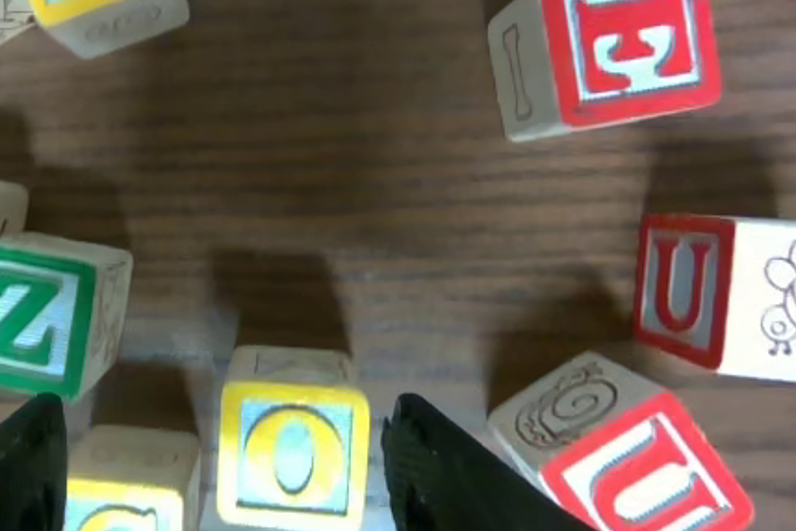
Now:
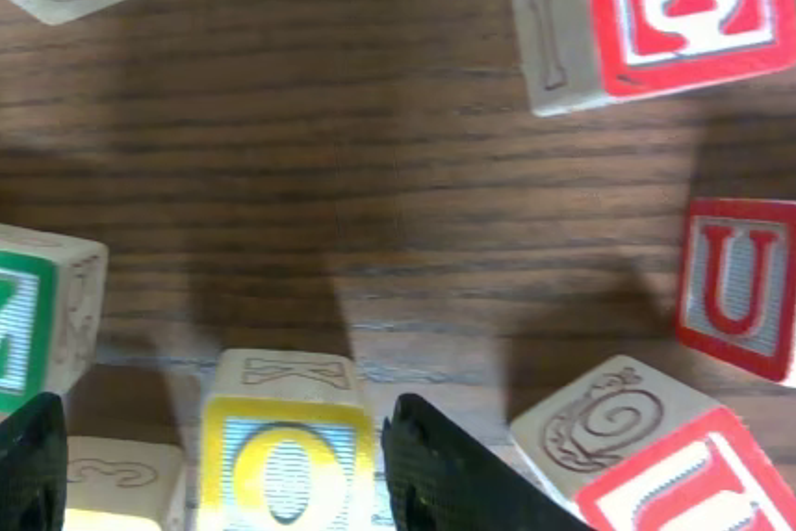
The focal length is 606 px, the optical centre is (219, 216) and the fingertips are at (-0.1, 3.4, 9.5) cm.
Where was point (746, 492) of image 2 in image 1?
[688, 465]
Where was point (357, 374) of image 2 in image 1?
[354, 368]
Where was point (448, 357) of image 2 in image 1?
[435, 354]
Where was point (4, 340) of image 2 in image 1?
[49, 332]
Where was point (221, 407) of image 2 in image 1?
[237, 391]
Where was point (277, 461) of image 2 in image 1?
[284, 439]
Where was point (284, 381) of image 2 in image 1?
[291, 371]
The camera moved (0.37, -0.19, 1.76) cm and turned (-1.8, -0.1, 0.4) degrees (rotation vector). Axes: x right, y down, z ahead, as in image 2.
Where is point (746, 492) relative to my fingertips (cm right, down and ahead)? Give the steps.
Match in image 1: (688, 465)
Lens distortion: small
With the camera's turn undone = (688, 465) rotated by (1.8, 0.1, -0.4) degrees = (686, 440)
Disparity in x = 686 - 746 = -60 px
Pixels from centre = 686 - 219 = 467 px
Depth = (focal length * move right - pixels from centre * move ahead) / disparity = (606 * 0.37 - 467 * 1.76) / (-60) = (224.22 - 821.92) / (-60) = -597.7 / (-60) = 10.0 cm
Right of the camera = (x - centre x) * depth / focal length = (746 - 219) * 10.0 / 606 = 8.7 cm
Down from the camera = (y - centre y) * depth / focal length = (492 - 216) * 10.0 / 606 = 4.6 cm
From the fingertips = (right, down, depth) - fingertips = (8.7, 4.6, 10.0) - (-0.1, 3.4, 9.5) = (8.8, 1.2, 0.5) cm
Would the fingertips close on that exact spot? no
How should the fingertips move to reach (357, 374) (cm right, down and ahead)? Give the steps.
Match in image 1: (354, 368)
Lens distortion: small
With the camera's turn undone = (354, 368) rotated by (1.8, 0.1, -0.4) degrees = (355, 347)
Disparity in y = 347 - 374 = -27 px
Pixels from centre = 347 - 216 = 131 px
Depth = (focal length * move down - pixels from centre * move ahead) / disparity = (606 * (-0.19) - 131 * 1.76) / (-27) = (-115.14 - 230.56) / (-27) = -345.7 / (-27) = 12.8 cm
Right of the camera = (x - centre x) * depth / focal length = (357 - 219) * 12.8 / 606 = 2.9 cm
Down from the camera = (y - centre y) * depth / focal length = (374 - 216) * 12.8 / 606 = 3.3 cm
From the fingertips = (right, down, depth) - fingertips = (2.9, 3.3, 12.8) - (-0.1, 3.4, 9.5) = (3.0, -0.1, 3.3) cm
Would the fingertips close on that exact spot? no
